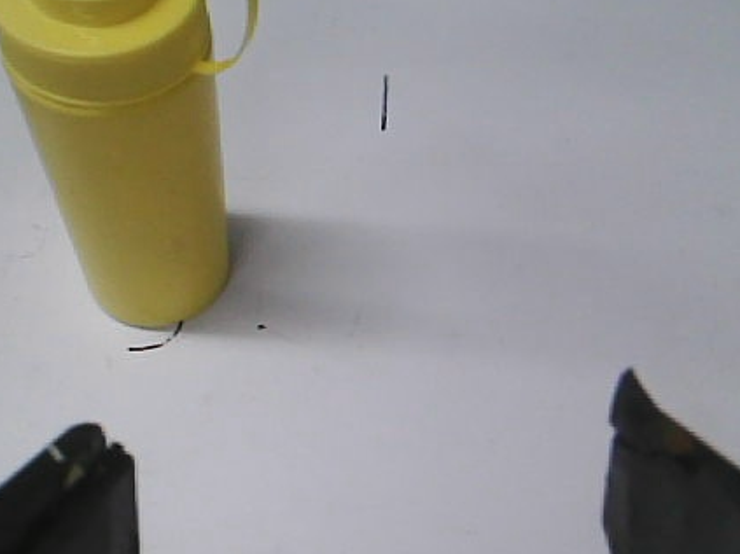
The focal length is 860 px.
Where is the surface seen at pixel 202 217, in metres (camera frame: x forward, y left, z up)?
(0.318, 0.063, 0.022)

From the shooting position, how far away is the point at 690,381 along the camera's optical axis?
0.382 meters

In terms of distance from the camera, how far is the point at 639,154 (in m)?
0.445

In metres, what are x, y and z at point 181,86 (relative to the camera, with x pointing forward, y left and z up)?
(0.253, 0.056, 0.057)

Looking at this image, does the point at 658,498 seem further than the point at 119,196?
No

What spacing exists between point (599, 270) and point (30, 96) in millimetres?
264

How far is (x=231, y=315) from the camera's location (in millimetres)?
376

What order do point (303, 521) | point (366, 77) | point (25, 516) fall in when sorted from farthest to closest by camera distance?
point (366, 77), point (303, 521), point (25, 516)

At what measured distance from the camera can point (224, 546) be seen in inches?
12.88

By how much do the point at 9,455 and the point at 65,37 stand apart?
0.179m

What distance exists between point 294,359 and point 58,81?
0.168 metres

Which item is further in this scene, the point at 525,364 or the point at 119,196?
the point at 525,364

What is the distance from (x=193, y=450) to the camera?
34.4 cm

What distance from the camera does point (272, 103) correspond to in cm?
43.9

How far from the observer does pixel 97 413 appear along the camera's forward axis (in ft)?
1.141

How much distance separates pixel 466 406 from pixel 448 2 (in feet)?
0.802

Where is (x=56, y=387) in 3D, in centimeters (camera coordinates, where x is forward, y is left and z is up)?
(35.1, 12.8, -4.5)

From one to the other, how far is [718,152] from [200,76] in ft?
0.984

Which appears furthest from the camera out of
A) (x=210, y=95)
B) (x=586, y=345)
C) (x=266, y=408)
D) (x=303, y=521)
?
(x=586, y=345)

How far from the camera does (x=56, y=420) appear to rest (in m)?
0.344

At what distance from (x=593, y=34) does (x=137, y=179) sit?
0.309m

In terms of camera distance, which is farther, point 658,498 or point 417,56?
point 417,56

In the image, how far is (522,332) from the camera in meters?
0.386
